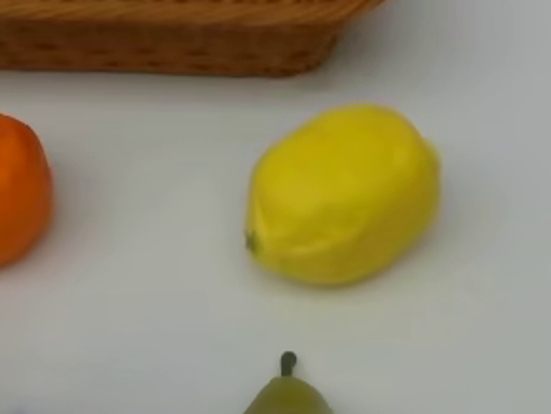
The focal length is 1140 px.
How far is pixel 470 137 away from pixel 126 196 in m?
0.158

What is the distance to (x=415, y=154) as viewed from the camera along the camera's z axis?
45.3cm

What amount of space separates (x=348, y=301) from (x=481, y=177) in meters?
0.090

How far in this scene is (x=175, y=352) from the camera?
1.505 feet

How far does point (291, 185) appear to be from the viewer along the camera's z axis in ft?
1.461

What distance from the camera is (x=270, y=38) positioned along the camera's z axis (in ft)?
1.698

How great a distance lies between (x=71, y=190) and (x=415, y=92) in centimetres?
17.0

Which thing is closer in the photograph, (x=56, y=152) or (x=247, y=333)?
(x=247, y=333)

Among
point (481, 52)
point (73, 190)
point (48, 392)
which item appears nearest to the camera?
point (48, 392)

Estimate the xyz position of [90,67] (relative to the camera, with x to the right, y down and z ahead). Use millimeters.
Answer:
(-91, -69, 557)

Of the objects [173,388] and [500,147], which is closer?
[173,388]

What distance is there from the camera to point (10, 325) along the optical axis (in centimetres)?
46.8

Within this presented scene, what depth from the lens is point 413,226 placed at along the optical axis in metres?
0.461

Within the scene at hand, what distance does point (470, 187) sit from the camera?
1.685 ft

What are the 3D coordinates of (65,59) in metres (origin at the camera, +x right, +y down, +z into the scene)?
(-0.102, -0.072, 0.548)

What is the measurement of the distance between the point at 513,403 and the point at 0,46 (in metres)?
0.282

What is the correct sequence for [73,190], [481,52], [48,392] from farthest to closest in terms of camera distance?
[481,52] → [73,190] → [48,392]

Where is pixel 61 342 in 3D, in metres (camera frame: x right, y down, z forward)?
(-0.087, 0.056, 0.463)

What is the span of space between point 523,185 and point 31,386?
22.8 centimetres

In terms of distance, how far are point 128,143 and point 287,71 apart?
0.278 feet

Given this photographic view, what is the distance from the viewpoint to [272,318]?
1.539ft

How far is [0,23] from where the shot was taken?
20.09 inches

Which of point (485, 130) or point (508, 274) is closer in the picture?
point (508, 274)
